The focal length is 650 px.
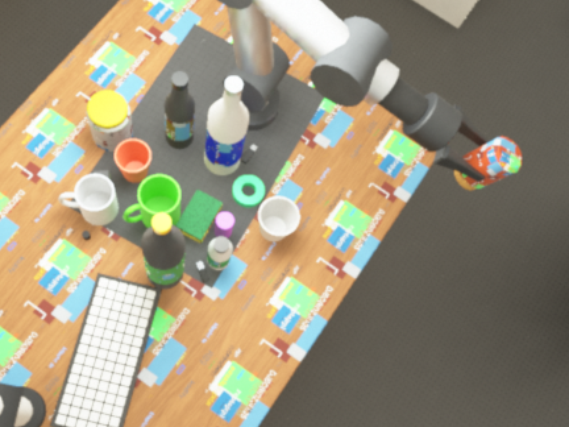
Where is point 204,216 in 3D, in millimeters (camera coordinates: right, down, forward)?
(-163, 7, 1298)

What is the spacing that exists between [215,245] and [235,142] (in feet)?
0.652

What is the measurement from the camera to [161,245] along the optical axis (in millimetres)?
1053

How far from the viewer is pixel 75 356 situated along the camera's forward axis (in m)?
1.179

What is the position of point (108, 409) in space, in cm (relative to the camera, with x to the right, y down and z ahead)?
(-32.5, 36.1, 115.4)

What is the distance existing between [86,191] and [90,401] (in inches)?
16.16

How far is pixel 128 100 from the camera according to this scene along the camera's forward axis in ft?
4.555

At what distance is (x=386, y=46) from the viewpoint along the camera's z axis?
1074 millimetres

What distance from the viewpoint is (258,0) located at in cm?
104.8

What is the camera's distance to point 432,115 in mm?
1098

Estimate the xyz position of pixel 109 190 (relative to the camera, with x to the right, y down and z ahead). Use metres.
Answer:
(-0.351, -0.046, 1.276)

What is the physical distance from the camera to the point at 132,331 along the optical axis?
120.8 centimetres

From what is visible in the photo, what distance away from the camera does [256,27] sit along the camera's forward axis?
45.02 inches

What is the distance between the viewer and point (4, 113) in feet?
6.706
